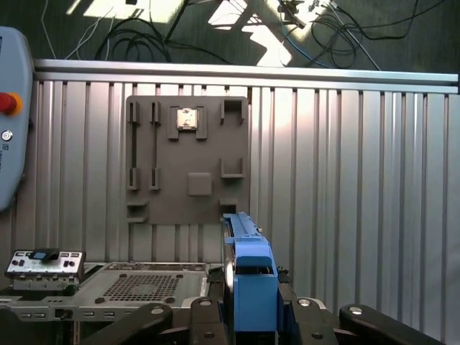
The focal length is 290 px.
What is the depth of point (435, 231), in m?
0.50
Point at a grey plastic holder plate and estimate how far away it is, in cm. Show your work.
Pixel: (187, 162)
Edge pixels: (187, 96), (187, 223)
Size in the image = 223 − 96 = 127 px
Physical size ≈ 21.4 cm
Depth = focal length × physical size / size in the image = 290 × 21.4 / 127 = 48.9 cm
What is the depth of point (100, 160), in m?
0.48
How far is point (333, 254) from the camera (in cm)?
49.5
